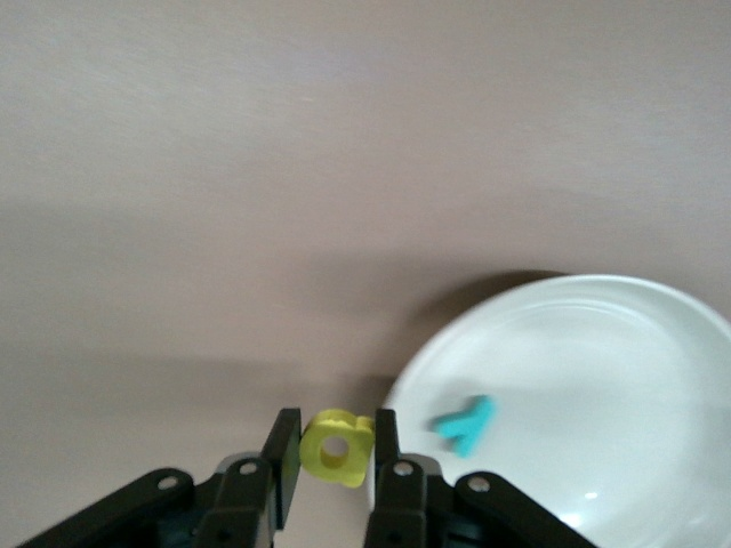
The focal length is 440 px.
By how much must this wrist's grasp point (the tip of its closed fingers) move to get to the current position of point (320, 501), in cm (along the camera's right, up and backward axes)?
(-1.6, -6.4, -7.7)

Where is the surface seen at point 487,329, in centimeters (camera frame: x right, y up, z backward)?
(5.7, -2.6, -21.3)

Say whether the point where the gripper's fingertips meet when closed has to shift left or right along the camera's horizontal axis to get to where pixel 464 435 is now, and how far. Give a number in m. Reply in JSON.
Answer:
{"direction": "right", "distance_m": 0.060}

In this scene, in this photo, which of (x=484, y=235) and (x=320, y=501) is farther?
(x=320, y=501)

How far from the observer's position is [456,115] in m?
0.20

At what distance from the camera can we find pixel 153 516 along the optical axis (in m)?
0.10

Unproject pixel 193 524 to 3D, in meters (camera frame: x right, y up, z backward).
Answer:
(-0.042, -0.060, -0.105)

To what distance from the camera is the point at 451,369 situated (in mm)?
218

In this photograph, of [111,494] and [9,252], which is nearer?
[111,494]

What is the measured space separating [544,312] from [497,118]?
0.312 ft

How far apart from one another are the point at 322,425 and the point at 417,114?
14.1cm

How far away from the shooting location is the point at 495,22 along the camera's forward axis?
7.73 inches

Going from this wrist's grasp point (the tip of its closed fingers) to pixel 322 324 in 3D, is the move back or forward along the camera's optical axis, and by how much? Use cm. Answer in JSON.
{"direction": "forward", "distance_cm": 5.7}

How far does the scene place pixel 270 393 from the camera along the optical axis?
227 millimetres

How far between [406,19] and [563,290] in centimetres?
14.2

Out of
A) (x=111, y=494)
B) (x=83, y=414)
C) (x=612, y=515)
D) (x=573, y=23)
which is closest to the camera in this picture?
(x=111, y=494)

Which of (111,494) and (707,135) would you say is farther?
(707,135)

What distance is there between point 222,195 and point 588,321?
18.8cm

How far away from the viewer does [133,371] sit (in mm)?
222

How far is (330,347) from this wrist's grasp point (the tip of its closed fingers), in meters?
0.07

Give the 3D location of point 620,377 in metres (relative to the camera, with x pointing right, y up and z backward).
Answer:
(0.131, -0.053, -0.228)

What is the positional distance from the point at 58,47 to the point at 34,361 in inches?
5.85

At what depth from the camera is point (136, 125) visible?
19.9cm

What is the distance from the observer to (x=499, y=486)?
0.354ft

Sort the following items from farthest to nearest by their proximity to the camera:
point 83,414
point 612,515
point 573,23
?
point 612,515
point 83,414
point 573,23

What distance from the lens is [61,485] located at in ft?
0.77

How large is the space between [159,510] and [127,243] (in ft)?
0.47
